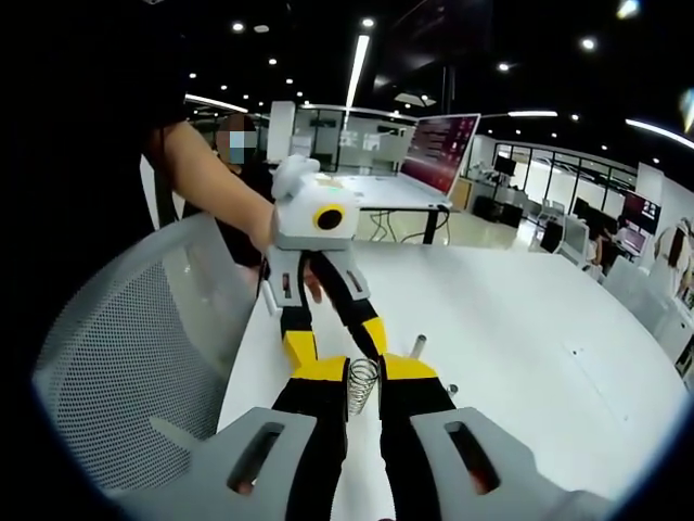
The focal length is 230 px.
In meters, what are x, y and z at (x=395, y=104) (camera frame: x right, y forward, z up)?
(0.979, 4.848, 3.812)

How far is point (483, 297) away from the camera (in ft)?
1.448

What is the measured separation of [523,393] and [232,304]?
454mm

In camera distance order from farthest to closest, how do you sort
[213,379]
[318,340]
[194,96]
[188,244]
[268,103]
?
[268,103] > [194,96] > [318,340] > [188,244] > [213,379]

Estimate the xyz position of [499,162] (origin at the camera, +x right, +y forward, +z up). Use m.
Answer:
(2.901, 3.738, 1.901)

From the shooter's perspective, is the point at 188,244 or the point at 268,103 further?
the point at 268,103

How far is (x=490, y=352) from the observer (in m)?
0.300

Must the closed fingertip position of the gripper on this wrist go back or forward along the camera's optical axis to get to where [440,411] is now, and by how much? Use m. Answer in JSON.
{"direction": "back", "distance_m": 0.068}

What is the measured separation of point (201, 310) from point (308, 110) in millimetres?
6178

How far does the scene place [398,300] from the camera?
0.414 meters

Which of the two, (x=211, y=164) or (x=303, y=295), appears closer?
(x=303, y=295)

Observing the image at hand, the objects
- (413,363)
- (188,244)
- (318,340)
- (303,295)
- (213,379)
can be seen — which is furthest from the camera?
(318,340)

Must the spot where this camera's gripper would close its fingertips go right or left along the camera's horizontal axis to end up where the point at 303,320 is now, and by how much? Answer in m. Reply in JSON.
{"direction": "left", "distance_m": 0.047}

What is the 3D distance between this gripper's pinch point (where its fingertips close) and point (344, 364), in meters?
0.032

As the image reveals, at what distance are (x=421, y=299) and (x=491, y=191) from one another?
194.38 inches

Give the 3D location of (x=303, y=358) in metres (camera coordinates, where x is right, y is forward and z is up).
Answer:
(-0.039, 0.153, -0.075)

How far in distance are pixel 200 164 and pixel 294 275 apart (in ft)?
0.718

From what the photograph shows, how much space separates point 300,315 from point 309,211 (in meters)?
0.085

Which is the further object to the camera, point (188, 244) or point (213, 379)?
point (188, 244)

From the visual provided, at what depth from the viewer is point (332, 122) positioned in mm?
5169

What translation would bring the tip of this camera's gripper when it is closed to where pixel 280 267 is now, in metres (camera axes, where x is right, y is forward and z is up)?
(-0.071, 0.070, 0.052)

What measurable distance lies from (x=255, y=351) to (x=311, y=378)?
0.234 metres

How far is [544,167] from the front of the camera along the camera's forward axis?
398.6 centimetres

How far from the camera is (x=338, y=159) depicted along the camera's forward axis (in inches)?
218.41

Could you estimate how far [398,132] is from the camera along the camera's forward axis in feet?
17.194

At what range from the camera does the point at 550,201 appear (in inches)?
156.79

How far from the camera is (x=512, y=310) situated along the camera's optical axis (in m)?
0.400
